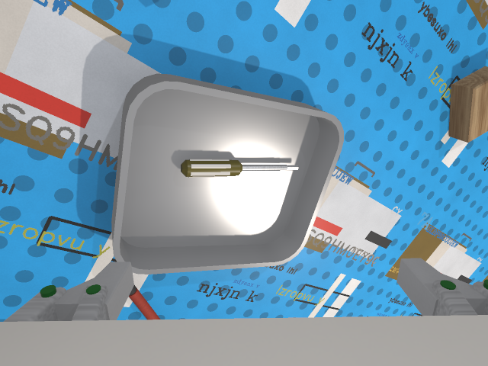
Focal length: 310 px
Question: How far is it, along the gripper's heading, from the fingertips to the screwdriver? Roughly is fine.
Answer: I'd say 9 cm.

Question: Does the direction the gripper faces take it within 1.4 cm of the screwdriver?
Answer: No.

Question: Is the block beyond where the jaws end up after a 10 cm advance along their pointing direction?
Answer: Yes.

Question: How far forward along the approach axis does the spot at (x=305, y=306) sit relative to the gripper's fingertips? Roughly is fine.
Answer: It's 16 cm.

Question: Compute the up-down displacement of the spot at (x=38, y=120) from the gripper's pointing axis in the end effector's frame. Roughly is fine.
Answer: I'd say 5 cm up.

